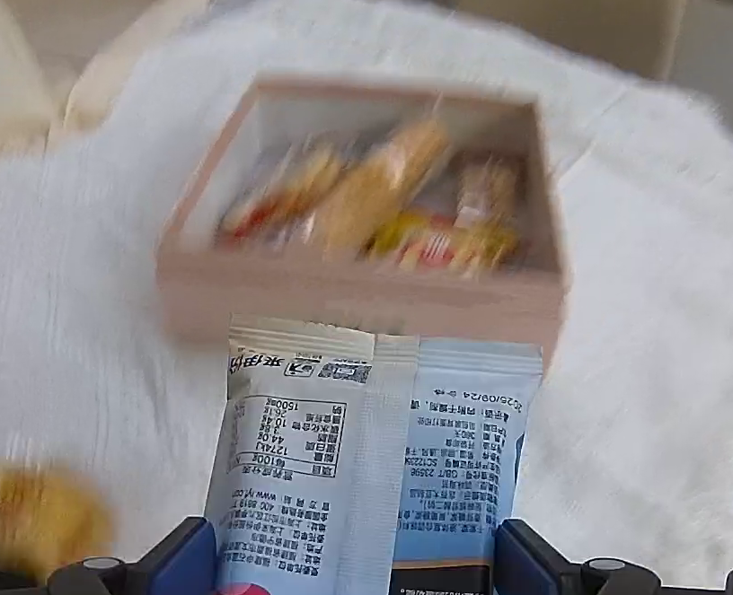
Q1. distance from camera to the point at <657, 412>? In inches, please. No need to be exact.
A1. 13

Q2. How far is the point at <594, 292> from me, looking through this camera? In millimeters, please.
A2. 394

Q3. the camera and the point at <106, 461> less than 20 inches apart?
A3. Yes.

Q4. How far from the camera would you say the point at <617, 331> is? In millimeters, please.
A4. 371

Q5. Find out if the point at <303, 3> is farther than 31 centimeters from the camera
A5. Yes.

